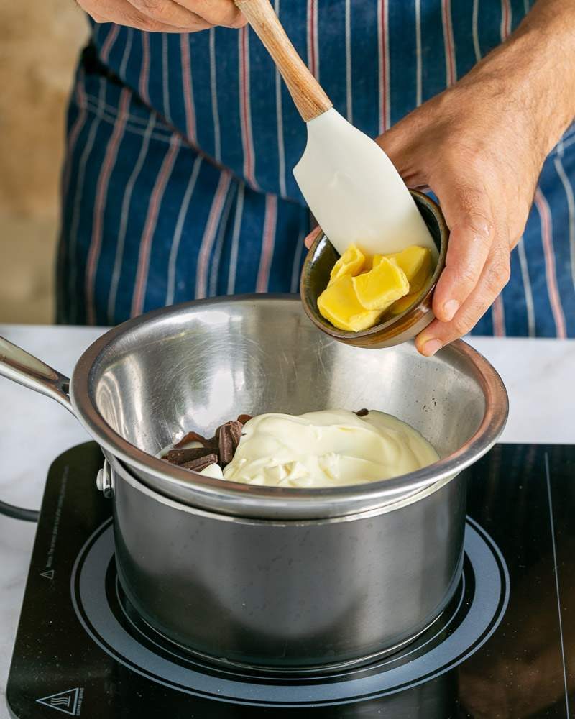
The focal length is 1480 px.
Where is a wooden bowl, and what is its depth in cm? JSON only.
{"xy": [389, 323], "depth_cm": 75.1}
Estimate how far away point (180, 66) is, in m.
1.030
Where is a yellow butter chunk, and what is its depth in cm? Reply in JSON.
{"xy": [345, 306], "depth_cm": 76.5}
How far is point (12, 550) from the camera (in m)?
0.816
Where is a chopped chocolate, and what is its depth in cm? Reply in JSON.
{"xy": [187, 454], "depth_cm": 78.7}
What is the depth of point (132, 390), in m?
0.825
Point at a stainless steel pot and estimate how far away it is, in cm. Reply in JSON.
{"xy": [287, 576], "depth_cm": 68.6}
